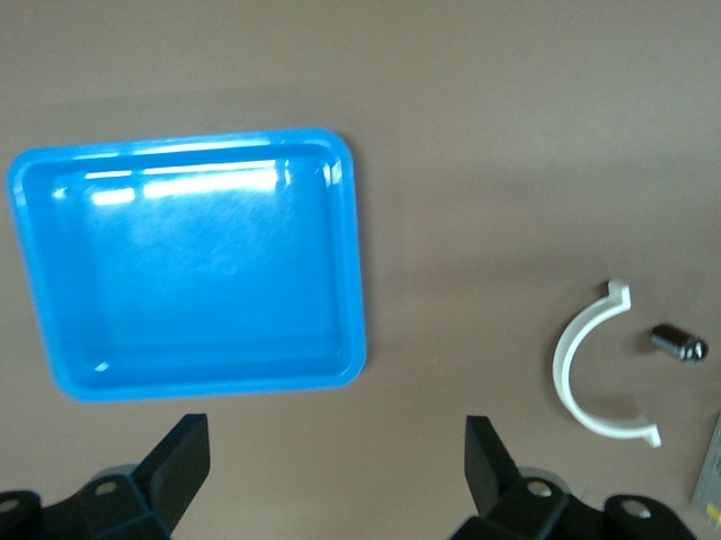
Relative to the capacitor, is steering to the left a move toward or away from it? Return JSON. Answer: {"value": "away from"}
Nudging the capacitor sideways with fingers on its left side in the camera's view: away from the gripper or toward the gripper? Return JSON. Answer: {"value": "away from the gripper"}
